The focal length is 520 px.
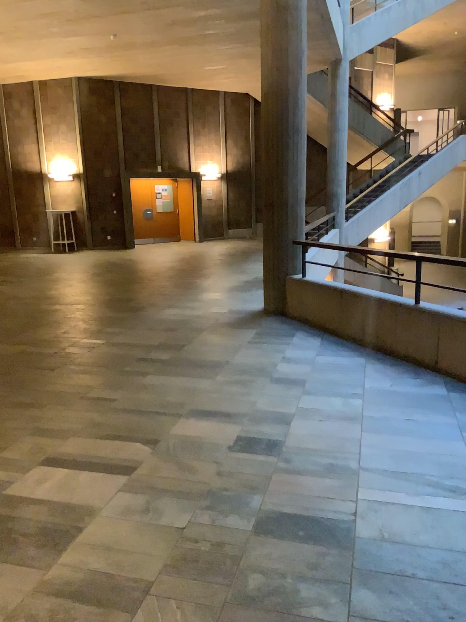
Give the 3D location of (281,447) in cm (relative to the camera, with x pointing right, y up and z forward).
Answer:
(30, -86, 311)

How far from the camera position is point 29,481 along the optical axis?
280cm

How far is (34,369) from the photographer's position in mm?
4621

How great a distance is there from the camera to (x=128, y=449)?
10.3ft

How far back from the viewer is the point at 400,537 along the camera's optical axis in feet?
7.43

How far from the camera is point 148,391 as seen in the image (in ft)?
13.4

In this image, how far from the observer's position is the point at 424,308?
173 inches

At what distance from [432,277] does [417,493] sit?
2.46 meters

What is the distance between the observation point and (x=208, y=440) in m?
3.25

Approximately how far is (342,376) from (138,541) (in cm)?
242

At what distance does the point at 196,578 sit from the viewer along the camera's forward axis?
2057 millimetres

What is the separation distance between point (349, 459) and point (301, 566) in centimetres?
93

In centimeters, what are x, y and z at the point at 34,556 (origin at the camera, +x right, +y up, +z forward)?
(-85, -108, 221)

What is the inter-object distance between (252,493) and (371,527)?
0.61m

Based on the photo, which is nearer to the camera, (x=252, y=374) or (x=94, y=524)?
(x=94, y=524)

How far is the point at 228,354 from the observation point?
16.2ft

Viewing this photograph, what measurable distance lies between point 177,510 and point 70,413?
1.49 metres

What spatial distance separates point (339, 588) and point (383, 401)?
191 centimetres

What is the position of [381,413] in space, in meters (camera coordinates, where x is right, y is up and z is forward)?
(1.02, -0.74, 3.53)
